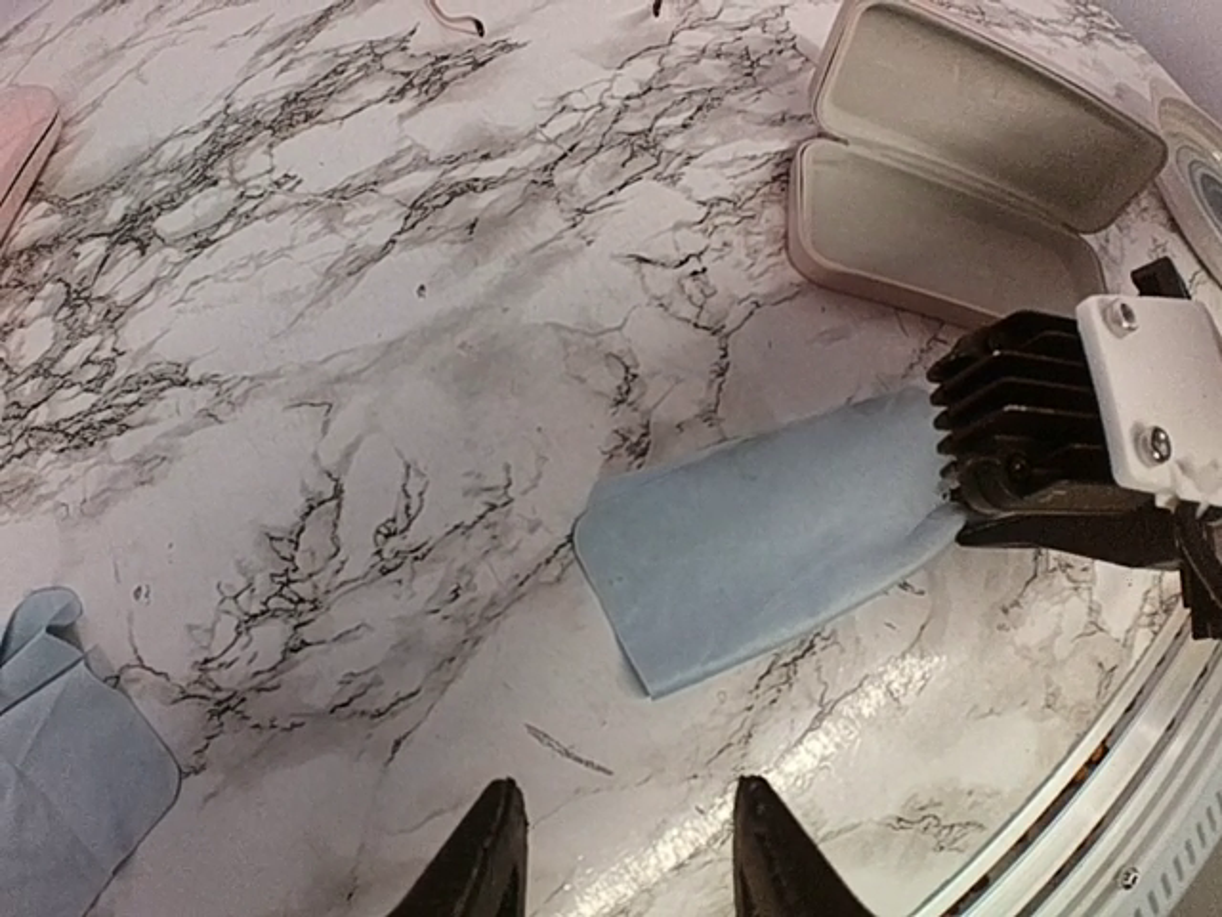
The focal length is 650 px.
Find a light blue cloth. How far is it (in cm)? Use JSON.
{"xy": [718, 554], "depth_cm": 19.9}
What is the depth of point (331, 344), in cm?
20.4
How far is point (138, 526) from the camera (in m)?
0.179
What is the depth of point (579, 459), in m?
0.203
